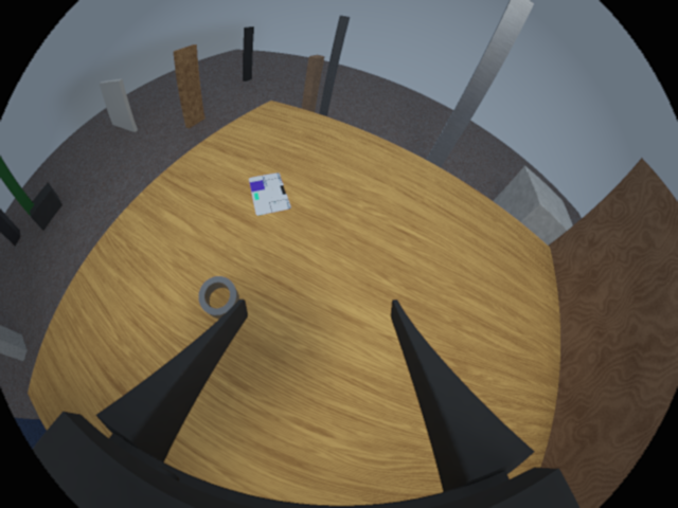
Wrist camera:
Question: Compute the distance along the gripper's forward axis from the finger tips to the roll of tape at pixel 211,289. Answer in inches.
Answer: About 4 inches

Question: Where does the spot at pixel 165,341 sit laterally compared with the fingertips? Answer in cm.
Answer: Left 20 centimeters

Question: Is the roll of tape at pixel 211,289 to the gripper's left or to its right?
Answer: Left

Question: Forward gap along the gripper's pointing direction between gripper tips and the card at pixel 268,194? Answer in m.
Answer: About 0.24 meters

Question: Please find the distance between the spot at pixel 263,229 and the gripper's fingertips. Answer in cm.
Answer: About 21 centimeters

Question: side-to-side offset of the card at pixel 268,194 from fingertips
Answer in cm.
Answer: Left 10 centimeters

